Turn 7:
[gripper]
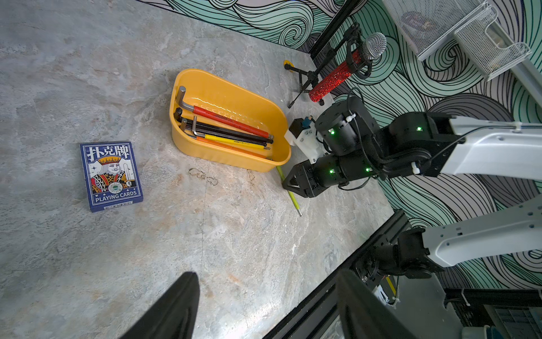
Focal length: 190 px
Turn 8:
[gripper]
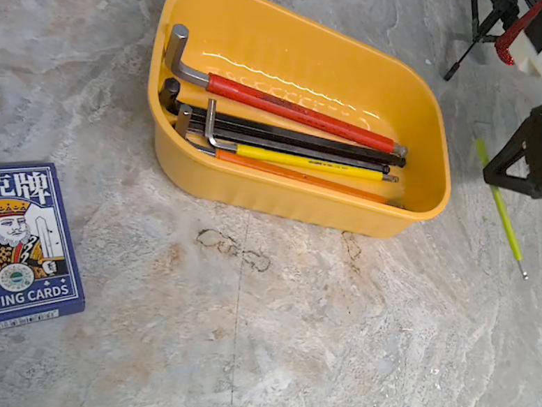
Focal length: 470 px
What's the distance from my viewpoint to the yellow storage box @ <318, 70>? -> Approx. 460 millimeters
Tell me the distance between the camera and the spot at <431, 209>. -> Approx. 385 millimeters
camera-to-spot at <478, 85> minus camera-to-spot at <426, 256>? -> Approx. 149 millimeters
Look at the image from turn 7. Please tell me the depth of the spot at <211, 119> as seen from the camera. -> Approx. 411 millimeters
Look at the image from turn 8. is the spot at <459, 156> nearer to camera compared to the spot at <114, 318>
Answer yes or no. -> No
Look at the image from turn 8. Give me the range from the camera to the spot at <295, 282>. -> Approx. 376 millimeters
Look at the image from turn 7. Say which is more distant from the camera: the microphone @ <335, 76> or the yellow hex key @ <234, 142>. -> The microphone
